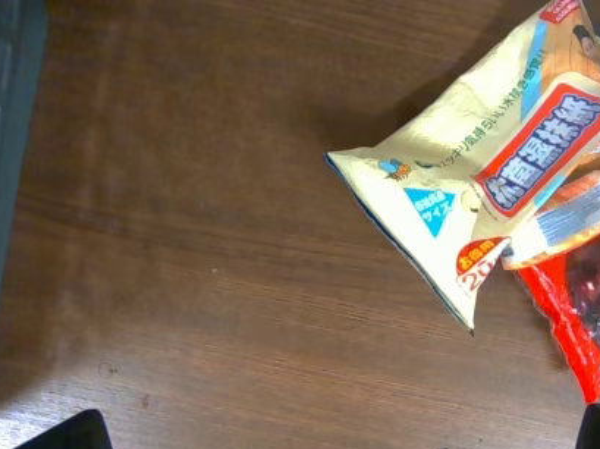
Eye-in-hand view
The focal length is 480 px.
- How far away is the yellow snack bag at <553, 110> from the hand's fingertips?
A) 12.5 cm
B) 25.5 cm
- B
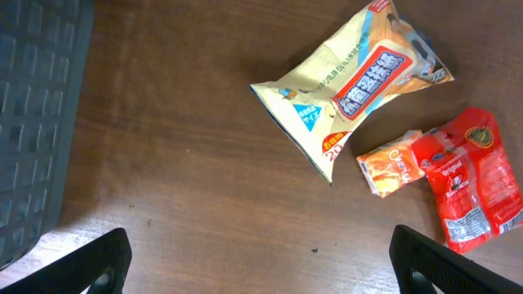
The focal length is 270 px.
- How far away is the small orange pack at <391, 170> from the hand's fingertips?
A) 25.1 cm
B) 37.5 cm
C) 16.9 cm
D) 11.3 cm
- A
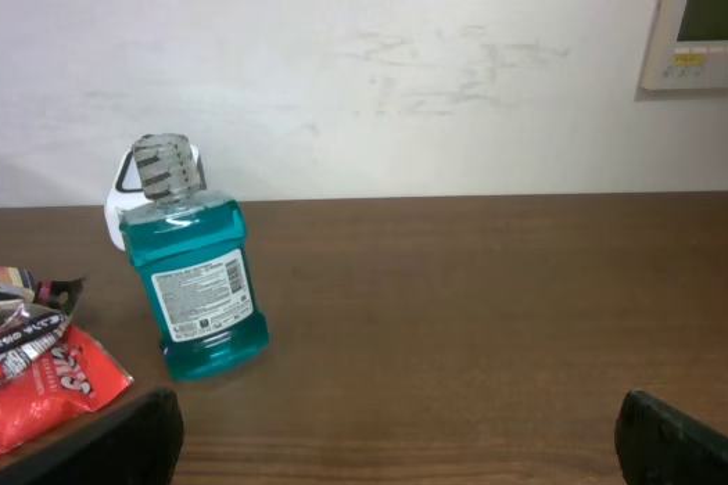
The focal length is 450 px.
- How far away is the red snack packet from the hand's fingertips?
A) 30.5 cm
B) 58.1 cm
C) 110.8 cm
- A
